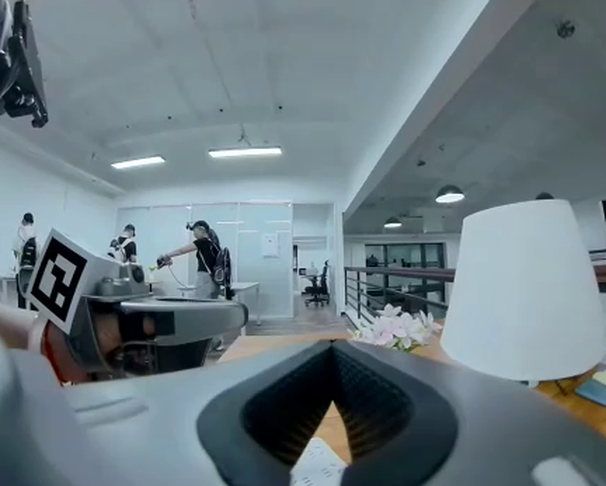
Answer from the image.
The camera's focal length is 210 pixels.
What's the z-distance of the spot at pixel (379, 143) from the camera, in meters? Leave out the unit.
2.08
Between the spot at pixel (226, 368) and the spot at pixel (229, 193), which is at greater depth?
spot at pixel (229, 193)
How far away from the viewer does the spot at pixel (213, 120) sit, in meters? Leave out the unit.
3.59
